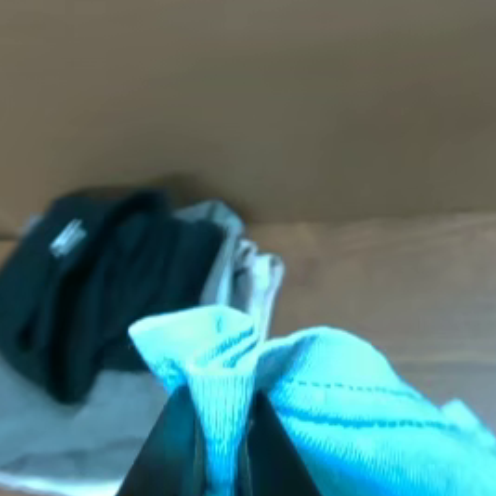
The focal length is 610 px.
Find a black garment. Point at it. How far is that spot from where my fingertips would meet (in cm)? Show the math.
Where the fingertips would meet: pixel (219, 419), depth: about 9.5 cm
Black garment: pixel (108, 262), depth: about 53.9 cm
Forward = object depth - fingertip depth = 53.9 - 9.5 = 44.4 cm
Right of the fingertips: about -10.3 cm
Down from the fingertips: about 1.7 cm
Straight-line distance = sqrt(forward^2 + right^2 + down^2) = sqrt(44.4^2 + (-10.3)^2 + 1.7^2) = 45.6 cm
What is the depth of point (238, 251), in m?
0.605
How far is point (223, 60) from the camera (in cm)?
46.9
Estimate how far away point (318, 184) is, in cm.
61.0
